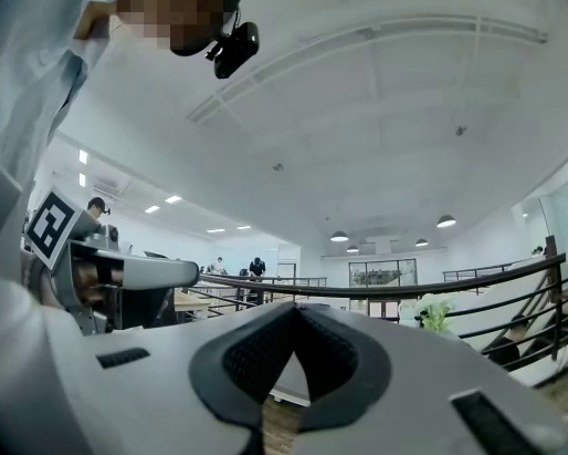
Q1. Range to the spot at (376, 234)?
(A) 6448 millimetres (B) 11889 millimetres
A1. (A) 6448 millimetres

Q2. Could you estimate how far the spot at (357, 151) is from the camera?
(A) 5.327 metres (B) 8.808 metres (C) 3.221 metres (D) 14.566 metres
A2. (C) 3.221 metres

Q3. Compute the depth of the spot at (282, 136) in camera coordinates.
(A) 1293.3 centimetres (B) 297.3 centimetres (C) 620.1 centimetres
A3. (B) 297.3 centimetres

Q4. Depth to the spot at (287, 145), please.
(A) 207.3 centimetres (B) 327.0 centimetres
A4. (B) 327.0 centimetres

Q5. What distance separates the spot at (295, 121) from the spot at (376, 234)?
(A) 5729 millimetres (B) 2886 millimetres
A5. (A) 5729 millimetres

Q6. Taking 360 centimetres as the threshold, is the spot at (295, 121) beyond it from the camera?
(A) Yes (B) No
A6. (B) No

